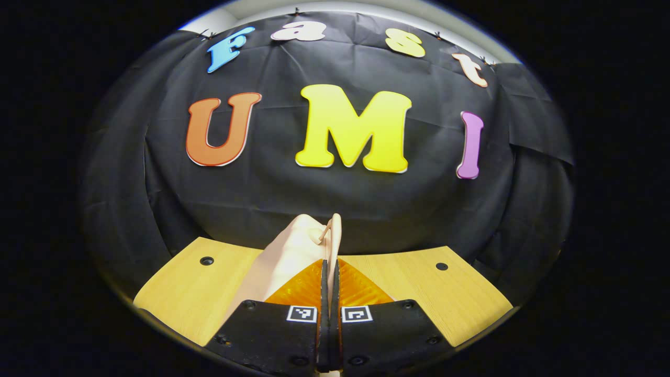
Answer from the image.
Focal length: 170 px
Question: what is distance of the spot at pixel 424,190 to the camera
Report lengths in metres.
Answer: 0.493

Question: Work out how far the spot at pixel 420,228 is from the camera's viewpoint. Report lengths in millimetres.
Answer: 529

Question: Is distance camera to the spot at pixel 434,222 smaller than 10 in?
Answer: No.

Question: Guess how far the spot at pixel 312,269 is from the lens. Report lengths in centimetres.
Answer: 11.9

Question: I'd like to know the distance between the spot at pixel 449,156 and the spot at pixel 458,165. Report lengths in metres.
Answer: 0.058

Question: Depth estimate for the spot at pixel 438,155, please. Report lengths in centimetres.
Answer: 46.7

